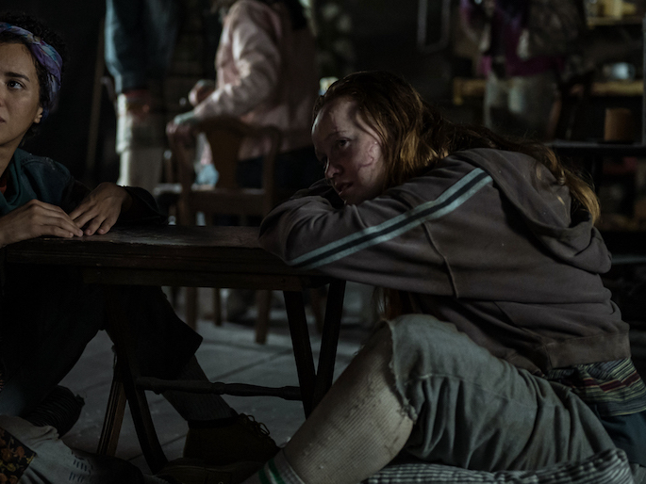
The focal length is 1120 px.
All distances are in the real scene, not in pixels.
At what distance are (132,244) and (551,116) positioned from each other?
3884mm

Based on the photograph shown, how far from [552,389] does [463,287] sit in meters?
0.26

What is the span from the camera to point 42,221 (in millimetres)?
2387

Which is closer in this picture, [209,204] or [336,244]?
[336,244]

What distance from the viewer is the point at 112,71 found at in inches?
208

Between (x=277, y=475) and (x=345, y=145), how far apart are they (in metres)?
0.66

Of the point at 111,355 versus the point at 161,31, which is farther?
the point at 161,31

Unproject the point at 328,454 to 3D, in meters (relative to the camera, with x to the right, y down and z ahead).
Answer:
(0.01, 0.38, 2.03)

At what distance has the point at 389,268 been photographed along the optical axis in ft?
6.88

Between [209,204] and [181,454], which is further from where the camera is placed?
[209,204]

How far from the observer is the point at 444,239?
6.85ft

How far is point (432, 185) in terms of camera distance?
209 centimetres

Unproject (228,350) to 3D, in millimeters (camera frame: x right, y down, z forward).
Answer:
(-386, 445, 4578)

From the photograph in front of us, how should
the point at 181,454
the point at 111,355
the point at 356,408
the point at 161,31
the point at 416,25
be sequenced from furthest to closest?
the point at 416,25
the point at 161,31
the point at 111,355
the point at 181,454
the point at 356,408

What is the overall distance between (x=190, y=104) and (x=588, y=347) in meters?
3.52

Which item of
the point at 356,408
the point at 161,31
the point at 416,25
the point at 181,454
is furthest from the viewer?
the point at 416,25

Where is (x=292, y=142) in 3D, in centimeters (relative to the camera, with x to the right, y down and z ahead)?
(-14, -45, 507)

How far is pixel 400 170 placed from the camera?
224 cm

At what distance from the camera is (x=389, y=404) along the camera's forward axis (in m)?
2.02

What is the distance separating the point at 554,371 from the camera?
219 centimetres

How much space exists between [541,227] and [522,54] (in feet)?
13.7

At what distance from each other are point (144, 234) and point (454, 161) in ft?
2.53

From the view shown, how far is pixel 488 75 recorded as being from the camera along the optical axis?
6.29 m
